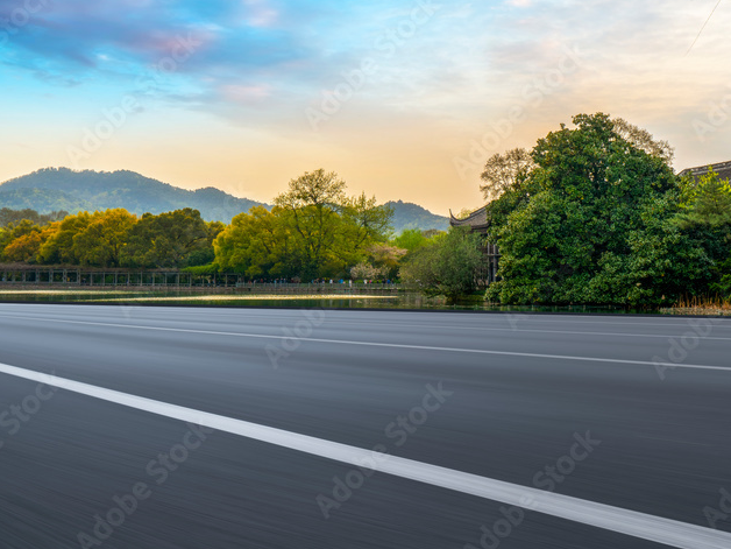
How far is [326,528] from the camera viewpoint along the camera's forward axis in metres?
2.96

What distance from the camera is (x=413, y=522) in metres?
2.99

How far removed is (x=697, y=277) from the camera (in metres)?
33.6

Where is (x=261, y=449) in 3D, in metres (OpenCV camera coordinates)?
(-0.61, 1.04, 4.54)

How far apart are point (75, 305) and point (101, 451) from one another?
1434 inches

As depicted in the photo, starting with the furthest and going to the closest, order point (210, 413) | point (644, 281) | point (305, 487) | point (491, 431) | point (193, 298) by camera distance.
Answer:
point (193, 298) → point (644, 281) → point (210, 413) → point (491, 431) → point (305, 487)

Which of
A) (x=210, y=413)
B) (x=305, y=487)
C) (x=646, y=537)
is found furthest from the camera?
(x=210, y=413)

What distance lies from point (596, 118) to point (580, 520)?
3999cm

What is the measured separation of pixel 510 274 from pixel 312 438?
33.9 meters

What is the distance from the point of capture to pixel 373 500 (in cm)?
334

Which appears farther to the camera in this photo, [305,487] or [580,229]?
[580,229]

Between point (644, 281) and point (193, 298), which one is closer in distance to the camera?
point (644, 281)

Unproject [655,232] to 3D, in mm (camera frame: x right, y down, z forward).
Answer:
(13254, -1924, 33386)

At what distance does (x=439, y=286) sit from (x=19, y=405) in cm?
4412

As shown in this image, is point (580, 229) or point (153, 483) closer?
point (153, 483)

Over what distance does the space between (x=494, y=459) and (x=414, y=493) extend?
0.84 m

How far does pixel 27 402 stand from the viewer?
678 centimetres

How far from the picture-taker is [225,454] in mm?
4433

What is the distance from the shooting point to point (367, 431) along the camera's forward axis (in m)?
5.07

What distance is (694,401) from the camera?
239 inches

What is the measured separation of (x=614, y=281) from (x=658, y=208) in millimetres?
3998

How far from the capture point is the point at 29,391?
7.56 m

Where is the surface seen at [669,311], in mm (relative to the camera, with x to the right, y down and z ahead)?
(13557, 1651, 32433)
